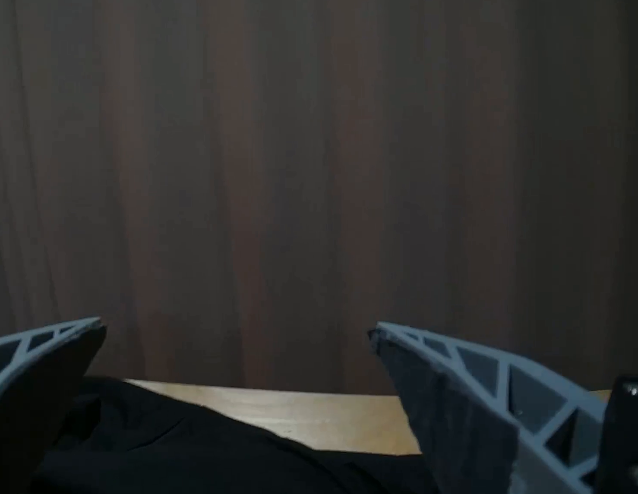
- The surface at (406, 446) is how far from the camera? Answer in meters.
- Looks like 0.288 m.
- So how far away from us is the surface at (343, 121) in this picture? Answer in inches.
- Depth: 30.8 in.
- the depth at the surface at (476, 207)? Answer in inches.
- Somewhere near 31.5 in.
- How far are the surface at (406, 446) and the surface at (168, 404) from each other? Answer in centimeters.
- Around 17.2 cm.
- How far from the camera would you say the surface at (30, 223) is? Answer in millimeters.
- It's roughly 899 mm from the lens.
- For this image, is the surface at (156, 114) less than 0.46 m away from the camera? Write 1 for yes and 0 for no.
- 0
